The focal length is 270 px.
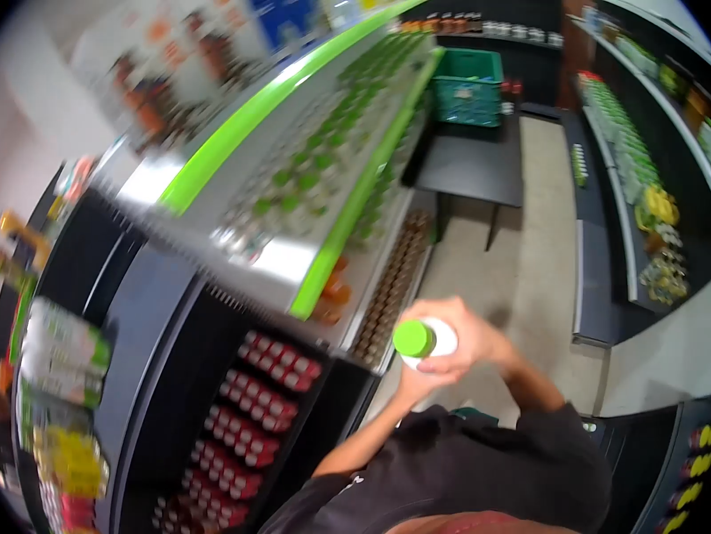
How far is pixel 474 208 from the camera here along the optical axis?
5.889 ft

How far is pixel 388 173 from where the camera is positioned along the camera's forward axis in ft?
3.937

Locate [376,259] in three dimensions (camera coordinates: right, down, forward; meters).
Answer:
(0.086, -0.032, 1.113)

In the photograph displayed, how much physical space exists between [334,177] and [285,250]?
0.422 metres

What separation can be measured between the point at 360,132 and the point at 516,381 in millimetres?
820

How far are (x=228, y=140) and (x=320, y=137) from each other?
514 millimetres

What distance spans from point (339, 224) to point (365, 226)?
33.8cm

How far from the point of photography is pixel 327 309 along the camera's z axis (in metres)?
0.930

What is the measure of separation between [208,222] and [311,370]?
0.578 metres

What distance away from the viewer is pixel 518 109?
52.13 inches

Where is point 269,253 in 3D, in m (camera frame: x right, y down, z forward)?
(-0.345, -0.054, 1.061)

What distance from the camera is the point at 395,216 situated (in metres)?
1.202

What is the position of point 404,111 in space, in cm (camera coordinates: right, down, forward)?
(19.1, -60.6, 93.6)

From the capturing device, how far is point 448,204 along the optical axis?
1.856m

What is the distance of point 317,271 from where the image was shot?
705 mm

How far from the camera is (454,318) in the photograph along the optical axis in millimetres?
314

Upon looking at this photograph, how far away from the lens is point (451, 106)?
4.233 ft

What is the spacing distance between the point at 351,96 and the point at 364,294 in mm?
765
